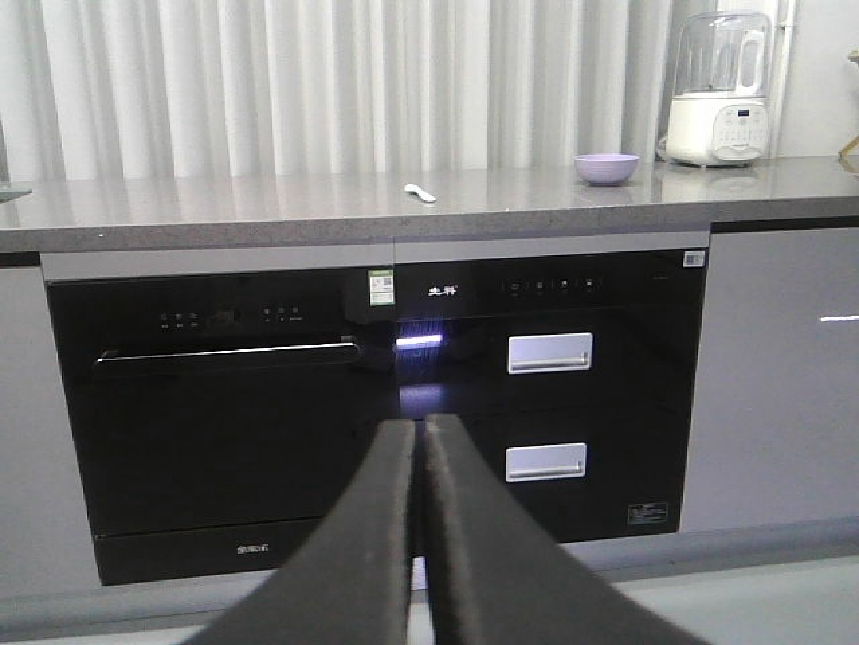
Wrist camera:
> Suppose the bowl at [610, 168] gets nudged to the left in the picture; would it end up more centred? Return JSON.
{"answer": "yes"}
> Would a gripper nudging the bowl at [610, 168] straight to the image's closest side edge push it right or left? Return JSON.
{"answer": "right"}
